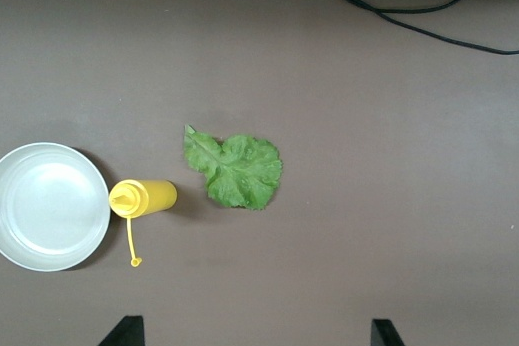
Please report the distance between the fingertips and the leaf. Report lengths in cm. About 44.7 cm
